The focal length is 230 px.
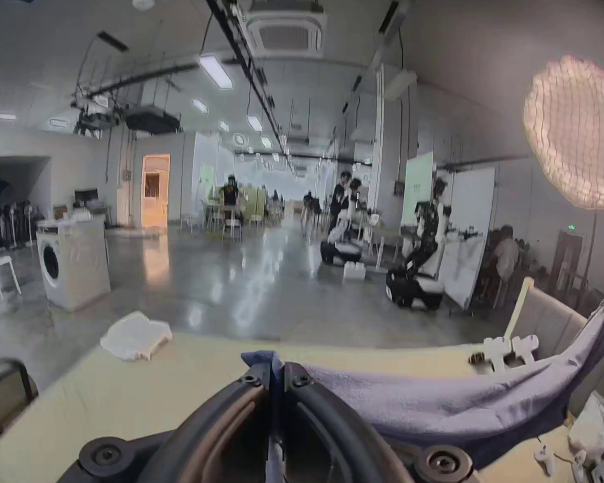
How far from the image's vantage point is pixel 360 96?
245.32 inches

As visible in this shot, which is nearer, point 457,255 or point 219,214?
point 457,255

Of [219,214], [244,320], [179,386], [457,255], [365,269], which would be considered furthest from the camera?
[219,214]

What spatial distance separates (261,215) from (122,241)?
380.5 centimetres

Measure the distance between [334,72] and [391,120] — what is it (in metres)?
2.115

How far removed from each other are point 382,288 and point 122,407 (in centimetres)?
307.9

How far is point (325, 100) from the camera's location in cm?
683.2

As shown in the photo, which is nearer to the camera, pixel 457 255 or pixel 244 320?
pixel 244 320

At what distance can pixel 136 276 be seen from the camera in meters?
2.475

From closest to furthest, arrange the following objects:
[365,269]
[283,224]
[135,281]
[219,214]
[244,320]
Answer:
[244,320]
[135,281]
[365,269]
[219,214]
[283,224]

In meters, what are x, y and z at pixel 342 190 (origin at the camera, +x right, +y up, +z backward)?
(0.777, 0.970, -4.373)

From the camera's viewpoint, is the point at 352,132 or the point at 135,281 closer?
the point at 135,281

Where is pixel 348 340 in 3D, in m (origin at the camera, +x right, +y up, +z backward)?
(0.384, -0.781, -1.734)

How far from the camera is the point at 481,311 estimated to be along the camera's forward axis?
2436mm

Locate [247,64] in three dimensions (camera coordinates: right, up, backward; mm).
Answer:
(-935, 3429, -3589)

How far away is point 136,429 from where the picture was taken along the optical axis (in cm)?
34.8

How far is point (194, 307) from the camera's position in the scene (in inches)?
78.20

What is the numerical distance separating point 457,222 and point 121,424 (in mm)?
3669

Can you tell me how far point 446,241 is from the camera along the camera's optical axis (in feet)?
7.603

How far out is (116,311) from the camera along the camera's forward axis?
1.583 m

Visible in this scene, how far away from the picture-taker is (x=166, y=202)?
616.2 centimetres

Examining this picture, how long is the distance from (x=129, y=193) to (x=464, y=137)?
34.425ft

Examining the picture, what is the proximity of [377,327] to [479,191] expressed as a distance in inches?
81.59
